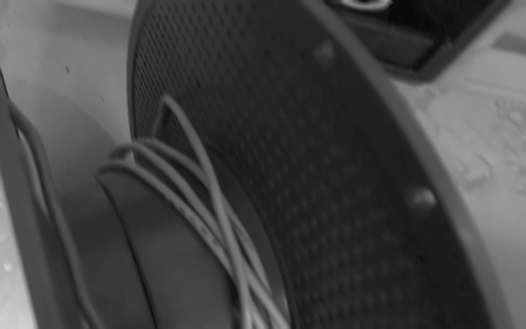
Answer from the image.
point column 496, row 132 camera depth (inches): 15.1
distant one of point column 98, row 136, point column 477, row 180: point column 477, row 180
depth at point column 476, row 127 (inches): 14.7
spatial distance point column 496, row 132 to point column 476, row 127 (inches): 0.7
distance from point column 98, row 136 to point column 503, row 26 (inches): 8.8
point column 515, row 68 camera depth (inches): 12.9
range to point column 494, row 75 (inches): 12.8
